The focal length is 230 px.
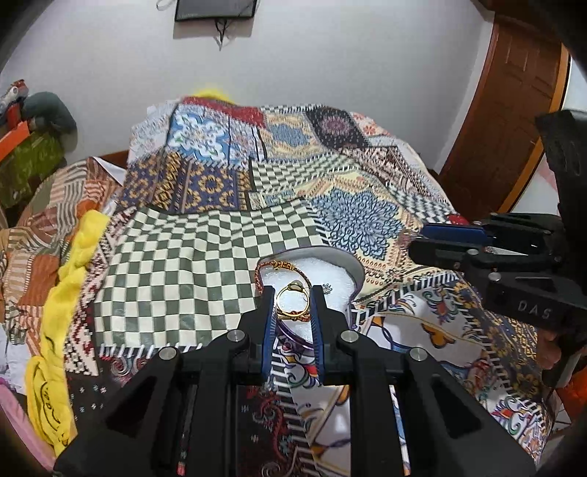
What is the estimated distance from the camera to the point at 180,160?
32.9cm

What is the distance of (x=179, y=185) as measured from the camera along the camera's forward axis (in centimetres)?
31.4

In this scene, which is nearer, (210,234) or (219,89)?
(210,234)

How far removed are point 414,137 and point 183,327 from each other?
2047 mm

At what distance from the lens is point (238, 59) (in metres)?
0.906

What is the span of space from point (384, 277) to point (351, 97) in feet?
4.664

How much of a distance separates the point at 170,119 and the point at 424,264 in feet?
1.609

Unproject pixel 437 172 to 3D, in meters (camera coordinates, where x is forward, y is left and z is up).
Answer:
(1.897, -1.455, 0.656)

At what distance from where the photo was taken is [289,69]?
102.7 centimetres

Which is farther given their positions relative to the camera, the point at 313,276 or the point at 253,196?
the point at 253,196

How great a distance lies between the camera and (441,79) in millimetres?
1179

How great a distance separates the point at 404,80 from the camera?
118.2 cm

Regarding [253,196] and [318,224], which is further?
[253,196]

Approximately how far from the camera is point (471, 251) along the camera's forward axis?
0.329ft

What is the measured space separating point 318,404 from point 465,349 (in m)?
0.146

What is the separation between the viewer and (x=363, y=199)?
0.331 metres

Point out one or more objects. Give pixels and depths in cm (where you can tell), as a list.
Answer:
- tiny trinket [327,288]
- box [357,274]: 21.0 cm

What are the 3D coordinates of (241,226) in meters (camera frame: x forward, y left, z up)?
(0.288, 0.069, 0.014)
